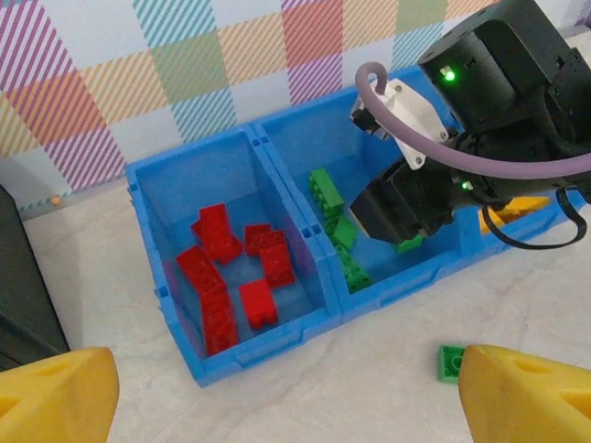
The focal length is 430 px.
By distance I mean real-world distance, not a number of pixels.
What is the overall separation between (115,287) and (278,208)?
225mm

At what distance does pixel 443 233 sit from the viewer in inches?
18.41

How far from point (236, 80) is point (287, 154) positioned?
143 mm

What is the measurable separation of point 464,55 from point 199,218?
15.34 inches

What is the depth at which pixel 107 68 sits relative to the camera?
51.5 centimetres

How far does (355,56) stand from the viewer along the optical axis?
651mm

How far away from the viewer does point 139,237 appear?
55.9 cm

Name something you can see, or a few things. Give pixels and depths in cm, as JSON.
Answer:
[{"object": "red bin", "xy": [268, 343], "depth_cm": 41.6}]

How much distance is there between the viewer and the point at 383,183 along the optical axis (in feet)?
1.153

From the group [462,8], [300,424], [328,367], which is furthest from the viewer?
[462,8]

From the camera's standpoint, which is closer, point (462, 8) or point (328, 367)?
point (328, 367)

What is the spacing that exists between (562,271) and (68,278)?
23.07 inches

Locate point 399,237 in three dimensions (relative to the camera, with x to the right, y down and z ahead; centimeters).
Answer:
(9.0, 1.4, 37.9)

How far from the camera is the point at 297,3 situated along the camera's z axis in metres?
0.548

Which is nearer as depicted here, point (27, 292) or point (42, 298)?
point (27, 292)

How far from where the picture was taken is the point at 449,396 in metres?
0.431

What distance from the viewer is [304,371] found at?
1.480ft

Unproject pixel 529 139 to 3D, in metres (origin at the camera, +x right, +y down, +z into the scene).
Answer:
(0.145, -0.051, 0.268)
